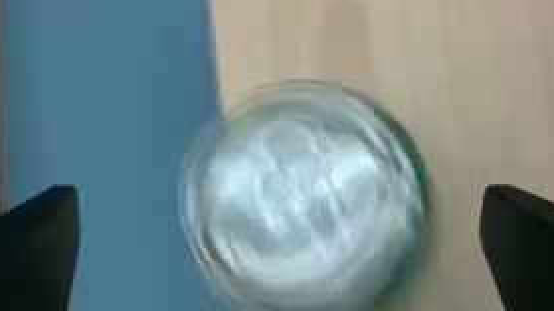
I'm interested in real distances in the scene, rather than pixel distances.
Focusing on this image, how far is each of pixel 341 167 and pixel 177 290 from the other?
7.85 inches

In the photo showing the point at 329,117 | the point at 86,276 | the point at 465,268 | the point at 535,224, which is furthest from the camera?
the point at 86,276

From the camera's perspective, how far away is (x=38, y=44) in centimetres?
35.8

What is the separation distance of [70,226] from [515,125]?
0.684ft

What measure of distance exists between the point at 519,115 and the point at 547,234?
0.604 feet

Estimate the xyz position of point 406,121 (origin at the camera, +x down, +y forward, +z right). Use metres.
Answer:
(-0.014, 0.272, 0.053)

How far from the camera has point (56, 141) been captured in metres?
0.35

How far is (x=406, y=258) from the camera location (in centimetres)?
14.9

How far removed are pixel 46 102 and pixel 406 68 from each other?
201mm

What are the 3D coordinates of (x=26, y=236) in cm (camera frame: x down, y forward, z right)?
(1.1, 8.3, -3.3)

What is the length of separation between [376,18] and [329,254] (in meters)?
0.16

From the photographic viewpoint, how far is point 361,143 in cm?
14.4

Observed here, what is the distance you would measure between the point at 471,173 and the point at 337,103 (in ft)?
0.42

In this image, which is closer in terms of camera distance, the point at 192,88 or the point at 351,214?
the point at 351,214

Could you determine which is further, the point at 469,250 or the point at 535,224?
the point at 469,250

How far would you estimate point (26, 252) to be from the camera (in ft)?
0.27

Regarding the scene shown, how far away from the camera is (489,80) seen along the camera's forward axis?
26.8 centimetres

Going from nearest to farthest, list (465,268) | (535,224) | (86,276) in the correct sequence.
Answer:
(535,224) → (465,268) → (86,276)

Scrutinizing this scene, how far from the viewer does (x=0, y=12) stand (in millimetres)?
364

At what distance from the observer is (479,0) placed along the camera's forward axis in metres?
0.27

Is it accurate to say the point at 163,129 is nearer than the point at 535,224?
No

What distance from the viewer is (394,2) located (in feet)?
0.91

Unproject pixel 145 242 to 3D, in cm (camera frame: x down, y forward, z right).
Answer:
(4.5, 33.2, -6.9)
